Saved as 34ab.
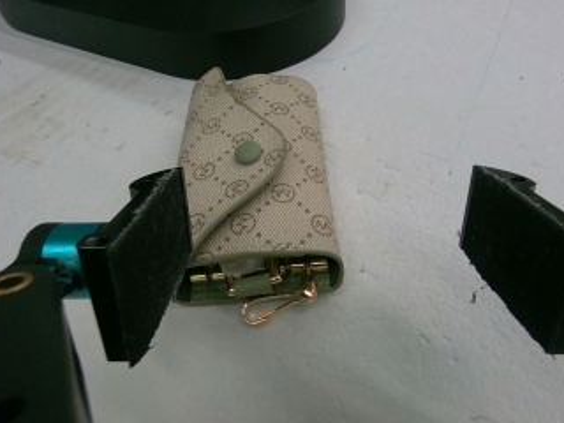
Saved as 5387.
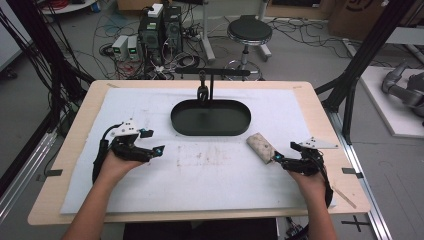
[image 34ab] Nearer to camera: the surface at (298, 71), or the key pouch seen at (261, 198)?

The key pouch seen at (261, 198)

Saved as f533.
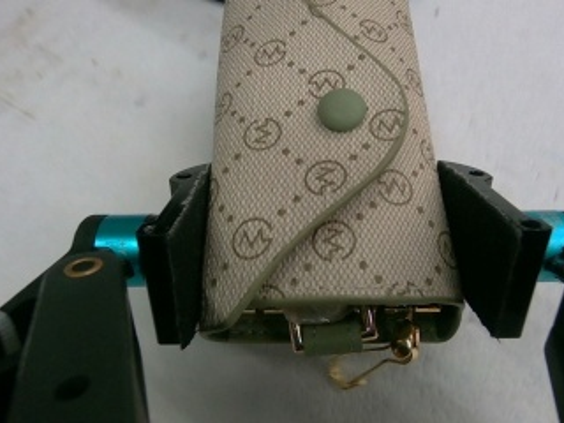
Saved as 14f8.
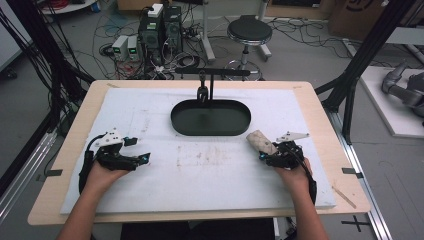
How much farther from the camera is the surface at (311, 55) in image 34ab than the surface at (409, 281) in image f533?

15.3 centimeters

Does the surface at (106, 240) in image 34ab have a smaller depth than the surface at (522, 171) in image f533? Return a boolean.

True

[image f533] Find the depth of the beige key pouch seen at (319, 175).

8.7 centimeters

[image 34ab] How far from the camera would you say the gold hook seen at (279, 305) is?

13.6 centimeters

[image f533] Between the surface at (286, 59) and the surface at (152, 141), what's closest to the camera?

The surface at (286, 59)

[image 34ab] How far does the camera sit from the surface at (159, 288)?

8.6 centimeters

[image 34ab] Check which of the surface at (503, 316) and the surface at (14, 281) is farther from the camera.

The surface at (503, 316)

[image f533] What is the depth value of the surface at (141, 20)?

16.9 centimeters

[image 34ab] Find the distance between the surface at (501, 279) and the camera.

8.9 centimeters

